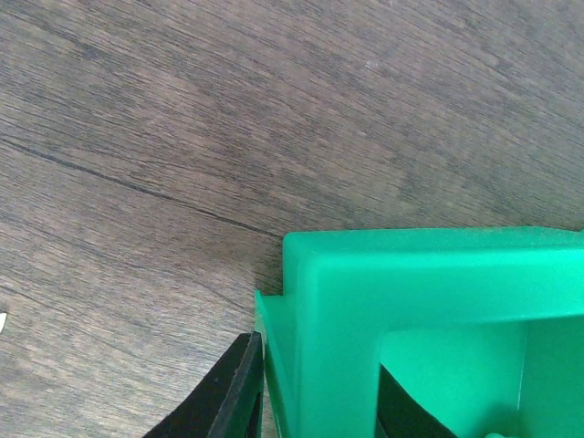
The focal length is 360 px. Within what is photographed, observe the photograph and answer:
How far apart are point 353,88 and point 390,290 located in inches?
3.29

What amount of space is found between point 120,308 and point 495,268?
108 millimetres

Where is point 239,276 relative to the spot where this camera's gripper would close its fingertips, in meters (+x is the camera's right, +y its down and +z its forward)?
(-0.020, -0.016, 0.026)

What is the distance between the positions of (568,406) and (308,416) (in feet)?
0.396

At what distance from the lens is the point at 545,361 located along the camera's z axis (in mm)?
134

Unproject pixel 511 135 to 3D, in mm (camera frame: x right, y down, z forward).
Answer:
(82, -33, 135)

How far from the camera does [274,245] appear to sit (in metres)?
0.122

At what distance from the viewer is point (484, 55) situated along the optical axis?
12.8 cm

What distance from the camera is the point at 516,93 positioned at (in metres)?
0.133

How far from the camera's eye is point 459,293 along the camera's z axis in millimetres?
61

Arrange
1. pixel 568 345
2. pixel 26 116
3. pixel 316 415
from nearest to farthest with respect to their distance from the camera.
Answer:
pixel 316 415 → pixel 26 116 → pixel 568 345

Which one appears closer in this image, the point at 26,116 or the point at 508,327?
the point at 26,116

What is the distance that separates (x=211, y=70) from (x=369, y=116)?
54 millimetres

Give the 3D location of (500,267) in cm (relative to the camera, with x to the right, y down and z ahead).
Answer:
(3.6, 0.8, 6.2)

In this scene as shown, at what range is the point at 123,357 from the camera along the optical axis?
0.117 metres

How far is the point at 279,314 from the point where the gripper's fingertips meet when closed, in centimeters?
1.3

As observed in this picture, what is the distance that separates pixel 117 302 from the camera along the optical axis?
0.375 feet

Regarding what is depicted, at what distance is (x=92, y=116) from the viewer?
10.6 cm

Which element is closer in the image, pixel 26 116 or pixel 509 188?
pixel 26 116

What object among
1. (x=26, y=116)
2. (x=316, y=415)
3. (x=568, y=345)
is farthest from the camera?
(x=568, y=345)

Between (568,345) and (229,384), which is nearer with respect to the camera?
(229,384)

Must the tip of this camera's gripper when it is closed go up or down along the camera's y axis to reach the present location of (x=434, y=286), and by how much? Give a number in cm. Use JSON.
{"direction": "up", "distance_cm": 2.4}

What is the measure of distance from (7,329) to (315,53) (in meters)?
0.130

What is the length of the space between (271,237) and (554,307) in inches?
3.15

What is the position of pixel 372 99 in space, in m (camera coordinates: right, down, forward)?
(0.026, -0.042, 0.122)

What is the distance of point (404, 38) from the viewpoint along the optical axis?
0.122 meters

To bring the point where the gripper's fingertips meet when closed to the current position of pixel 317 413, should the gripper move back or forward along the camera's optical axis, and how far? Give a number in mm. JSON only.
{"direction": "back", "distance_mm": 34}
